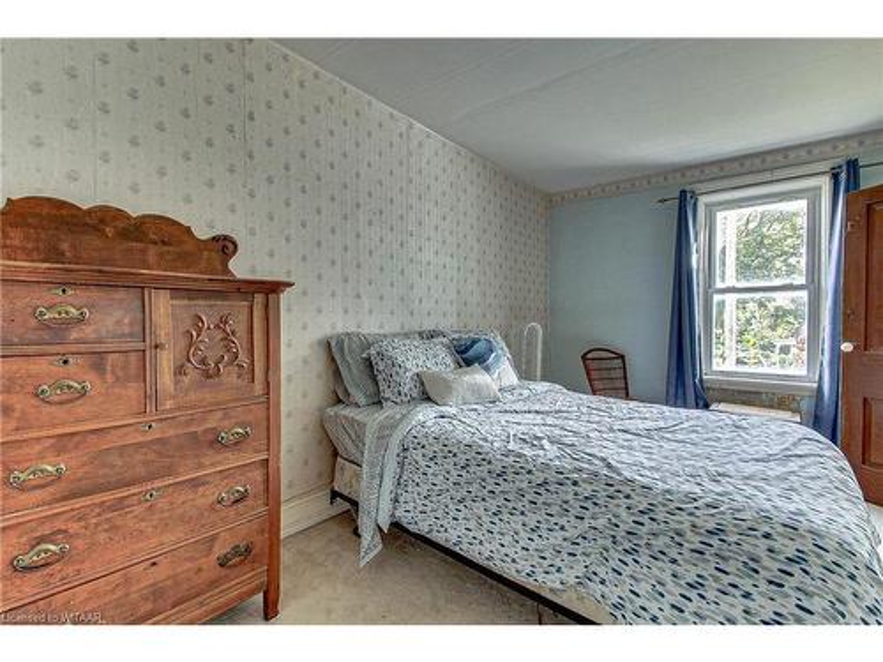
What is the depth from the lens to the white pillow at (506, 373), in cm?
270.1
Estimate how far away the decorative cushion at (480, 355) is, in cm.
264.5
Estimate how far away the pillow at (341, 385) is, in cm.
235.2
